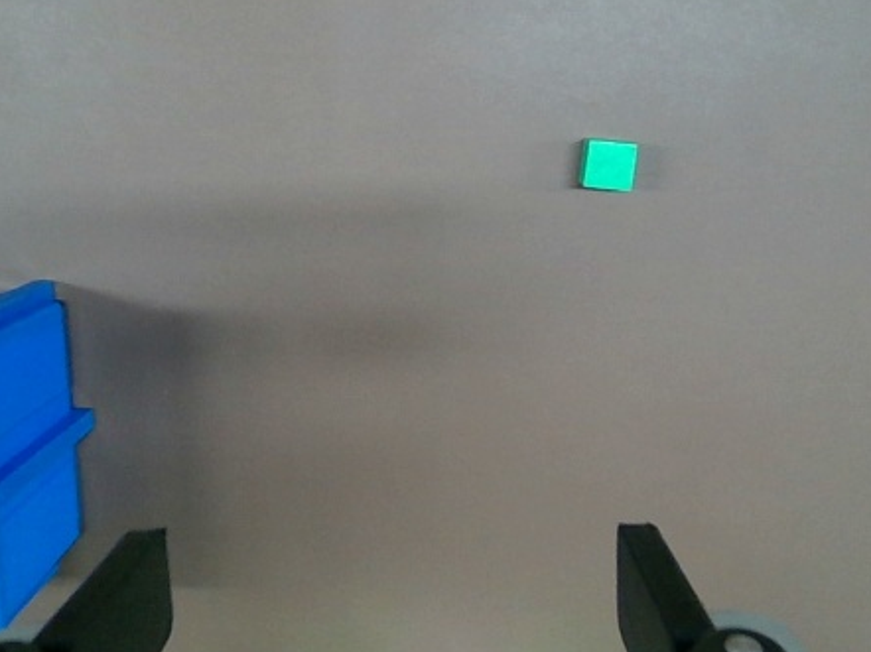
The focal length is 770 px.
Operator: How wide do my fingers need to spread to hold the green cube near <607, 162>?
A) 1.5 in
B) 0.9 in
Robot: A) 1.5 in
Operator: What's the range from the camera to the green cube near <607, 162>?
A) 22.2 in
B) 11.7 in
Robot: A) 22.2 in
